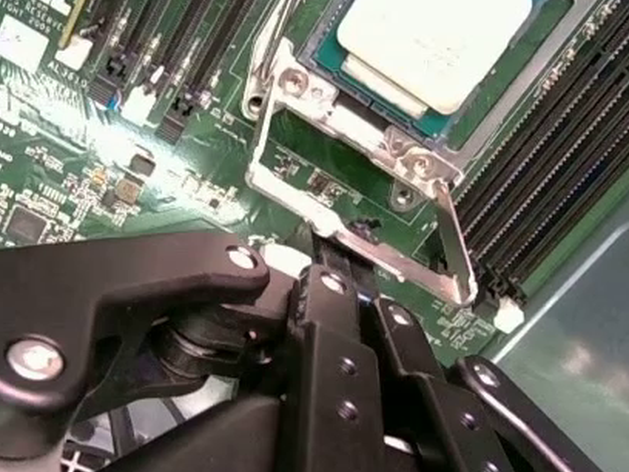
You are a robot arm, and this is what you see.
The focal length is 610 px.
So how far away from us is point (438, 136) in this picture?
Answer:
About 18.9 centimetres.
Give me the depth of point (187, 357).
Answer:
About 11.0 centimetres.
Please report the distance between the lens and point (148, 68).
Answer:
About 17.3 centimetres.
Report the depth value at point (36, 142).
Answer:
About 18.6 centimetres.
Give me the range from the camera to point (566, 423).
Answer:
About 18.2 centimetres.
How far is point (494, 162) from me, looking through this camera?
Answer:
About 19.8 centimetres.
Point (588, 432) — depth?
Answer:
About 17.4 centimetres.
